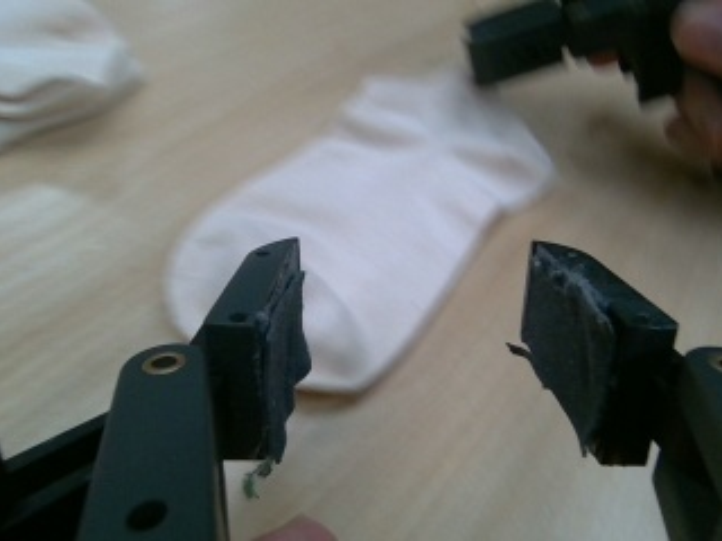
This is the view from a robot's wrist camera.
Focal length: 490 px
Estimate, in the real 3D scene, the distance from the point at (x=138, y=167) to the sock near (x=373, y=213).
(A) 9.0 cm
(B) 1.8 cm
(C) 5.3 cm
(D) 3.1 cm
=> (A) 9.0 cm
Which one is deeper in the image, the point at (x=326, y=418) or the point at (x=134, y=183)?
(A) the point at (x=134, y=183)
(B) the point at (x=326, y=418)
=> (A) the point at (x=134, y=183)
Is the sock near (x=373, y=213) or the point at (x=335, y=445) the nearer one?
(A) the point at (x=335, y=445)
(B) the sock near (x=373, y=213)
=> (A) the point at (x=335, y=445)
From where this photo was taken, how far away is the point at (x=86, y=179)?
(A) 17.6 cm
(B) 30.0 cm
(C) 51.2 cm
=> (A) 17.6 cm
